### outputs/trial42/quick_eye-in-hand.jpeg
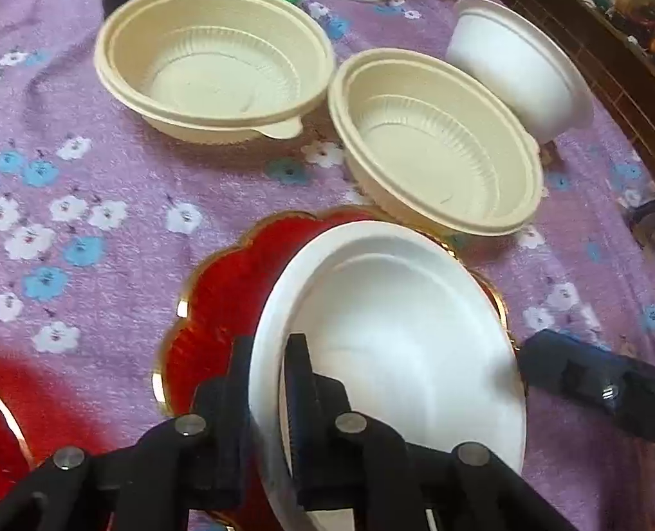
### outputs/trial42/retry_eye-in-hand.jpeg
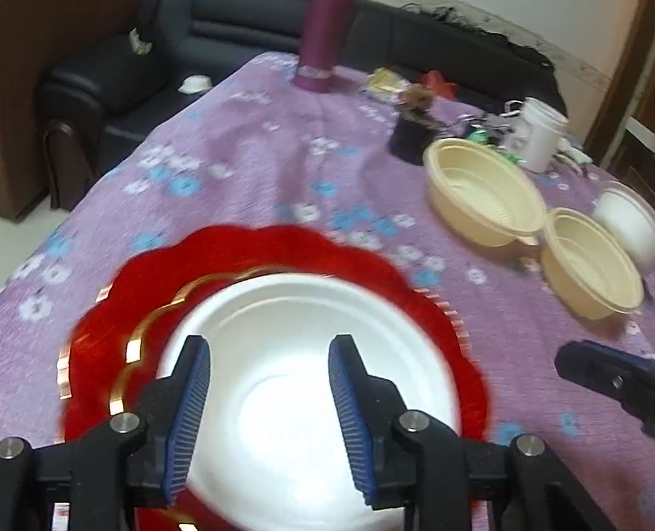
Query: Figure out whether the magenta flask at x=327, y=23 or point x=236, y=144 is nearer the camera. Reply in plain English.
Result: Checking point x=236, y=144 against the magenta flask at x=327, y=23, the one with less depth is point x=236, y=144.
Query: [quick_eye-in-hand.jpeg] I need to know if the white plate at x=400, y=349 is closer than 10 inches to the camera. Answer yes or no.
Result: yes
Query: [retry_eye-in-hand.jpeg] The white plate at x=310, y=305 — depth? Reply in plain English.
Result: In camera coordinates, the white plate at x=310, y=305 has a depth of 8.0 inches.
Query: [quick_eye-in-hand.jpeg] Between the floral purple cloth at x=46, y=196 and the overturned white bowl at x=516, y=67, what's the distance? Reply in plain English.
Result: In the real scene, the floral purple cloth at x=46, y=196 and the overturned white bowl at x=516, y=67 are separated by 12.4 inches, point to point.
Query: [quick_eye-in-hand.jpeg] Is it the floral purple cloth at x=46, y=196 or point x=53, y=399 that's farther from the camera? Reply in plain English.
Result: Depth comparison of the floral purple cloth at x=46, y=196 and point x=53, y=399: the farther is the floral purple cloth at x=46, y=196.
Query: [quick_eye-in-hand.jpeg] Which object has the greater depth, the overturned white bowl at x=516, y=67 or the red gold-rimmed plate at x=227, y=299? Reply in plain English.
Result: For the overturned white bowl at x=516, y=67 versus the red gold-rimmed plate at x=227, y=299, the deeper object is the overturned white bowl.
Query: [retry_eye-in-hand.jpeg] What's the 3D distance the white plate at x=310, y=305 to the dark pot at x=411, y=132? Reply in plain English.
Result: The vector from the white plate at x=310, y=305 to the dark pot at x=411, y=132 has a length of 13.1 inches.
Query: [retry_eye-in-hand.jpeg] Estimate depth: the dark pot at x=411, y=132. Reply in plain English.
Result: Relative to the camera, the dark pot at x=411, y=132 sits at a depth of 18.0 inches.
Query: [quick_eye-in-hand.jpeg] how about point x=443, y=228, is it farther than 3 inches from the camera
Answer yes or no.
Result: yes
